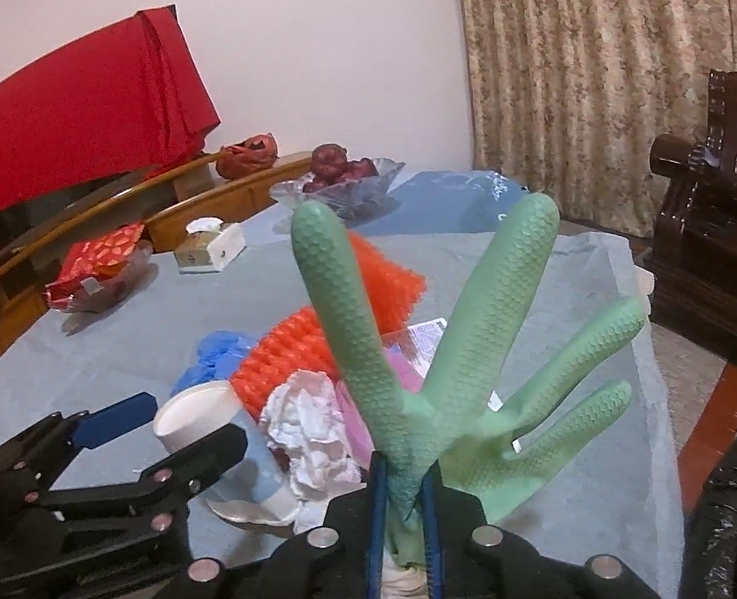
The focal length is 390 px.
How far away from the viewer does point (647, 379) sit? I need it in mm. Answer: Somewhere near 205 mm.
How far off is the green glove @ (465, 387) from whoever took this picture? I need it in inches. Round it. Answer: About 4 in from the camera.
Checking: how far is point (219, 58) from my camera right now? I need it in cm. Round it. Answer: About 142 cm from the camera.
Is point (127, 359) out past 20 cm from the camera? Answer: Yes
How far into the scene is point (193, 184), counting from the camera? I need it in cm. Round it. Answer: I'd estimate 134 cm.
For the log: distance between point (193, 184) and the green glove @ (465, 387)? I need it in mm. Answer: They're about 1495 mm apart.
